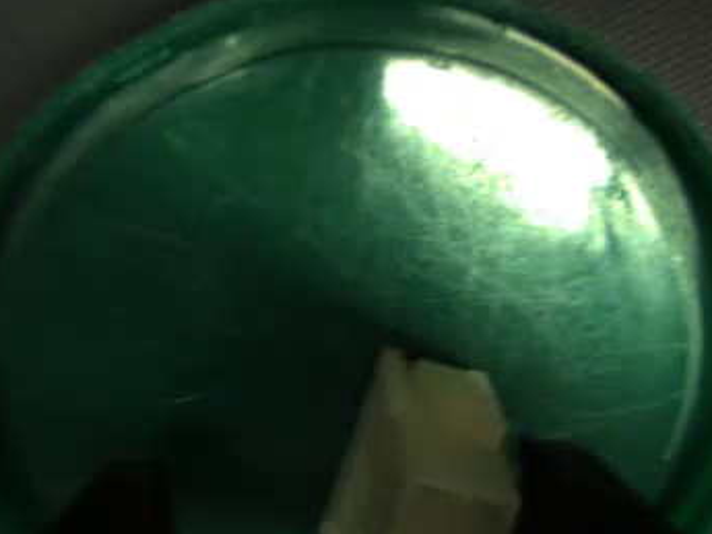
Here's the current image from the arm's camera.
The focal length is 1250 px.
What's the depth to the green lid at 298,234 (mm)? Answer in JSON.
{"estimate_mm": 132}
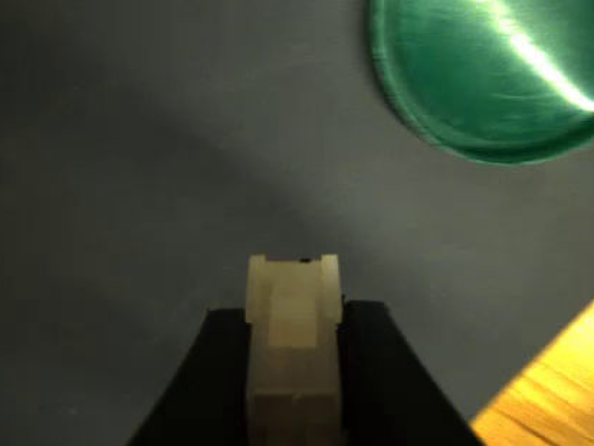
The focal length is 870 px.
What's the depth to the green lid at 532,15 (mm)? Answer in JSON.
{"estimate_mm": 197}
